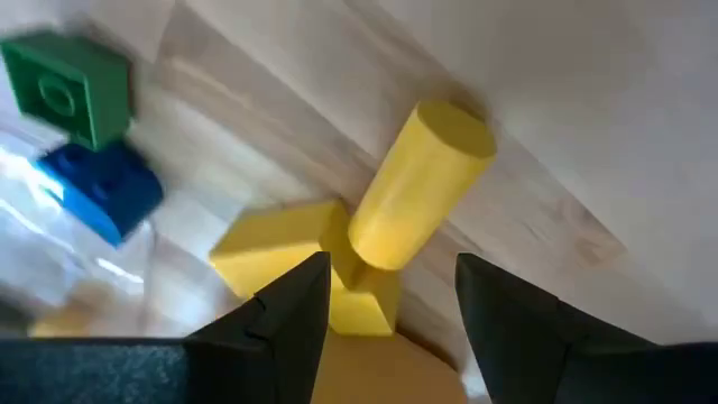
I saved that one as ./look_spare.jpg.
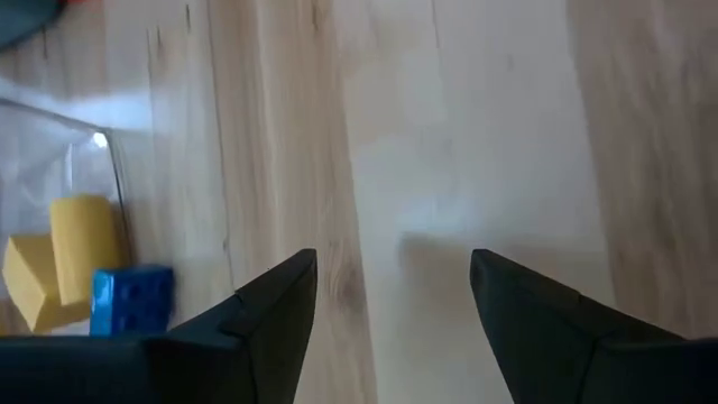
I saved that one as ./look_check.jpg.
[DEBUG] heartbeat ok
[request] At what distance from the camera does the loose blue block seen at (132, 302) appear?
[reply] 7.4 inches
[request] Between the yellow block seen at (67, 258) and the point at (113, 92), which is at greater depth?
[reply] The point at (113, 92)
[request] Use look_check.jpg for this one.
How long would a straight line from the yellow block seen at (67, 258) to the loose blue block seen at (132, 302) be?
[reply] 2.2 inches
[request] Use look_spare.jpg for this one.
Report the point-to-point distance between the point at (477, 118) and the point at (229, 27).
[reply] 3.6 inches
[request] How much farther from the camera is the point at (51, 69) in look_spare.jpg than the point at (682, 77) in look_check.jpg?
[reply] 0.9 inches
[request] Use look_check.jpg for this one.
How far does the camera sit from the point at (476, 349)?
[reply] 5.1 inches
